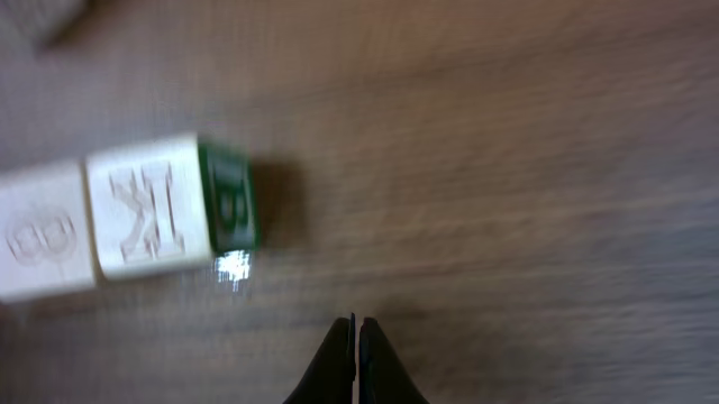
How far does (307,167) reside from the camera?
112 millimetres

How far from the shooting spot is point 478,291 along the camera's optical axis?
103 mm

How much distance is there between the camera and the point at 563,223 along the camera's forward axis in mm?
101

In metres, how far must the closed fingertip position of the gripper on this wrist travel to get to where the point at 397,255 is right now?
0.026

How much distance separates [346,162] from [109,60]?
91 mm

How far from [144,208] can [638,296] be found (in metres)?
0.130

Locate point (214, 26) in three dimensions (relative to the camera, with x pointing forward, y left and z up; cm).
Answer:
(11.9, 4.7, 5.7)

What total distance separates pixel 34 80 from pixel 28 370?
3.97 inches

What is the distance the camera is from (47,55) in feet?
0.419

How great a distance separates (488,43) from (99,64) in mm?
129

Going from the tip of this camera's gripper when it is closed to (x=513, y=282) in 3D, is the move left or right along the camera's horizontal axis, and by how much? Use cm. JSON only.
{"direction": "right", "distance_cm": 4.5}

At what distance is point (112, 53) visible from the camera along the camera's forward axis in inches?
4.88

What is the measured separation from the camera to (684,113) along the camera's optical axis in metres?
0.098

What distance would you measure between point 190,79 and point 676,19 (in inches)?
5.67

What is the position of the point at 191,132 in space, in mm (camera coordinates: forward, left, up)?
(118, 54, 22)

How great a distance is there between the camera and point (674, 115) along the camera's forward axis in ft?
0.321

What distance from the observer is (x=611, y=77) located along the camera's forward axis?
101 millimetres

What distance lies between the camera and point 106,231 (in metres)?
0.088

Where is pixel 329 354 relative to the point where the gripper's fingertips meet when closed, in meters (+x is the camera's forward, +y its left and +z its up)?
(-0.023, 0.005, 0.005)

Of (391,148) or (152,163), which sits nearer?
(152,163)

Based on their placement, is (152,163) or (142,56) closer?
(152,163)

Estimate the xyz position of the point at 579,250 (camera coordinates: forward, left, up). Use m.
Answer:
(0.100, -0.062, -0.014)

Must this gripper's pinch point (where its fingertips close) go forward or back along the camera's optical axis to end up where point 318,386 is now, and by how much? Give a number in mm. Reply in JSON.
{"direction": "back", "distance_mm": 35}

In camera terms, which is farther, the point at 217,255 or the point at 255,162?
the point at 255,162

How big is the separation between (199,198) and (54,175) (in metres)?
0.040
